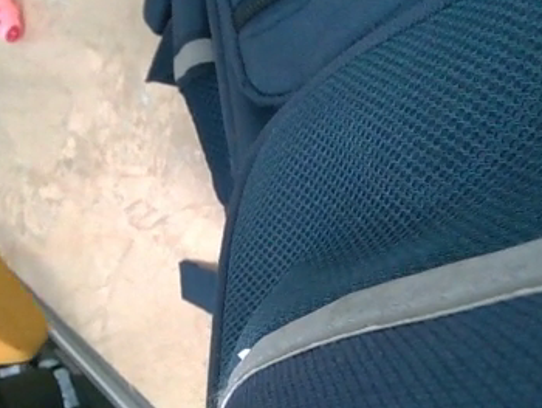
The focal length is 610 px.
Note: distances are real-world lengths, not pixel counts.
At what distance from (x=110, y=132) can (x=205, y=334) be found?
16.7 cm

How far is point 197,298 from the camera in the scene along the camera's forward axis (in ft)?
1.223

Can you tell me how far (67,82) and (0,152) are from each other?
181 mm

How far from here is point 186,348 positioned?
1.284 ft

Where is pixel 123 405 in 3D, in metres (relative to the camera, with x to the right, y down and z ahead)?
(-0.115, 0.157, 0.454)

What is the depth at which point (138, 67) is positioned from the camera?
1.315ft

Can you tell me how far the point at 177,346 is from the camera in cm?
40.1

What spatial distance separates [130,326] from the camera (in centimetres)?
44.7

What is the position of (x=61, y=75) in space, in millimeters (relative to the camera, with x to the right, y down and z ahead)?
(-170, -104, 489)

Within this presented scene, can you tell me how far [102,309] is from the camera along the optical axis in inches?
18.81

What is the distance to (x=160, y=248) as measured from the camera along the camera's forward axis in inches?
15.92

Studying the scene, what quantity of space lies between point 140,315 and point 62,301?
0.140 meters

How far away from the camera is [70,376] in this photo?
1.697 ft

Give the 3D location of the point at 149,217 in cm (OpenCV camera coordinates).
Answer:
(-8.3, 1.0, 41.0)

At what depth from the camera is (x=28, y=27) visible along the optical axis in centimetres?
52.4
